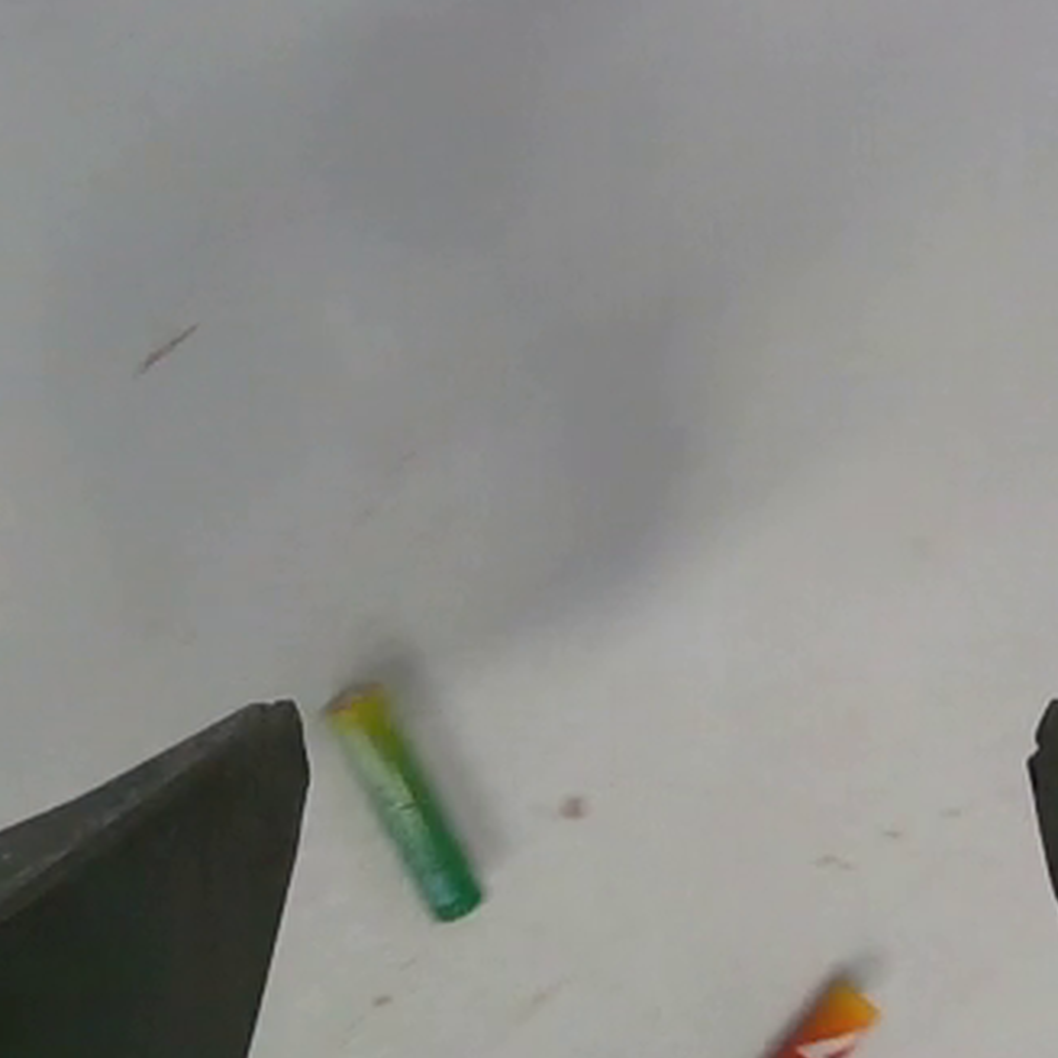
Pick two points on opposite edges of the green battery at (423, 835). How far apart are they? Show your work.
Real size ~ 4.4 cm
Opposite edges: (348, 692), (465, 915)
Apparent size = sqrt((465 - 348)**2 + (915 - 692)**2) = 252 px
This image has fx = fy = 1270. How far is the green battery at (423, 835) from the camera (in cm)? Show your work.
Distance from the camera = focal length * real size / apparent size = 1270 * 4.4 / 252 = 22.2 cm
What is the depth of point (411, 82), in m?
0.204
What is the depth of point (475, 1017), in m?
0.228
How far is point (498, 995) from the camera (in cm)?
22.9
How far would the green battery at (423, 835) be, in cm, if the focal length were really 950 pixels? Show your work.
Distance from the camera = focal length * real size / apparent size = 950 * 4.4 / 252 = 16.6 cm
